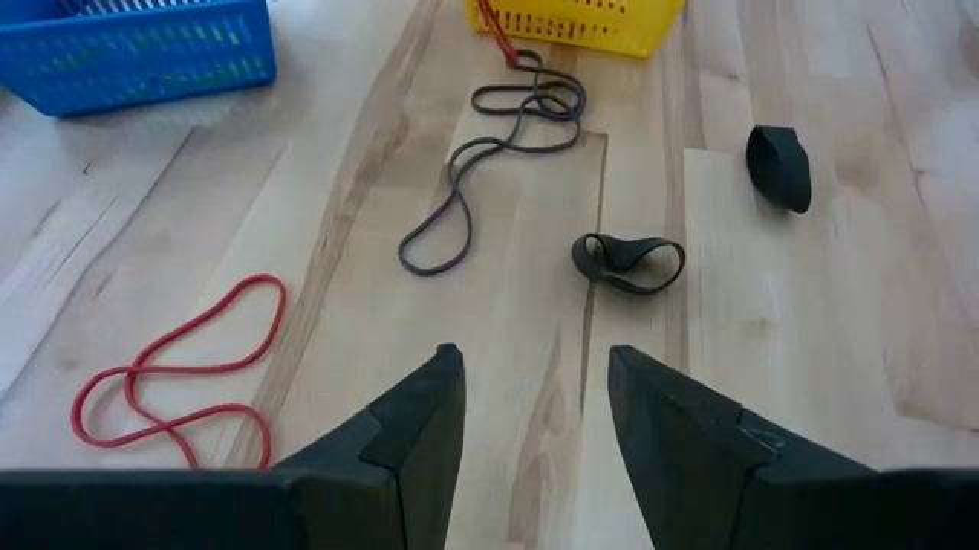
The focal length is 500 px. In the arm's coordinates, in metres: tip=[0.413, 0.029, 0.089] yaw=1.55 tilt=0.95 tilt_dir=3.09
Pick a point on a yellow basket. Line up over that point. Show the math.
Yellow basket: pixel (614, 25)
Spot straight below the gripper: (510, 471)
Gap right in the image ≈ 0.066 m
Gap up in the image ≈ 0.258 m
Image right, in the arm's axes = (cos(yaw), sin(yaw)) = (cos(1.55), sin(1.55)) = (0.021, 1.000)
Image up, in the arm's axes = (-sin(yaw), cos(yaw)) = (-1.000, 0.021)
Move = gap right × image right + gap up × image up = 0.066 × (0.021, 1.000) + 0.258 × (-1.000, 0.021) = (-0.257, 0.071) m
Target = tip + move = (0.413, 0.029) + (-0.257, 0.071) = (0.156, 0.100) m
Distance to move = √((-0.257)² + 0.071²) = 0.267 m
Lined up to begin with (within 0.02 m)? 0.267 ≥ 0.02, so no
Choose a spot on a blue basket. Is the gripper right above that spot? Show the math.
Blue basket: pixel (97, 54)
Spot straight below the gripper: (510, 471)
Gap right in the image ≈ -0.209 m
Gap up in the image ≈ 0.187 m
Image right, in the arm's axes = (cos(yaw), sin(yaw)) = (cos(1.55), sin(1.55)) = (0.021, 1.000)
Image up, in the arm's axes = (-sin(yaw), cos(yaw)) = (-1.000, 0.021)
Move = gap right × image right + gap up × image up = -0.209 × (0.021, 1.000) + 0.187 × (-1.000, 0.021) = (-0.191, -0.205) m
Target = tip + move = (0.413, 0.029) + (-0.191, -0.205) = (0.222, -0.176) m
Distance to move = √((-0.191)² + (-0.205)²) = 0.280 m
Lined up (within 0.02 m)? 0.280 ≥ 0.02, so no
